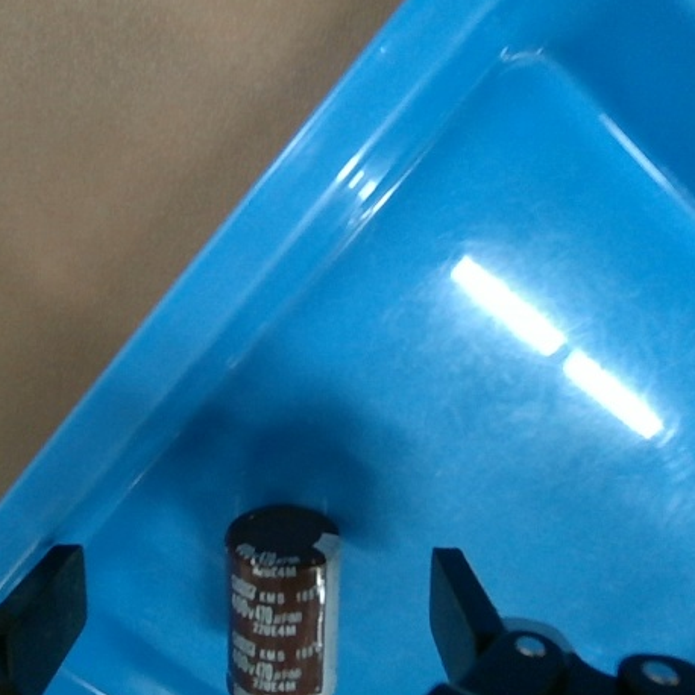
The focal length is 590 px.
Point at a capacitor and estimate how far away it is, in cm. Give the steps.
Position in the image: (281, 548)
Edge pixels: (229, 610), (337, 610)
Size in the image = 337 - 229 = 108 px
Actual size ≈ 2.7 cm
Depth = focal length · actual size / size in the image = 590 · 2.7 / 108 = 14.8 cm
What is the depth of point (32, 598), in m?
0.123
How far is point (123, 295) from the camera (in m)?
0.150
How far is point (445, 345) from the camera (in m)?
0.153
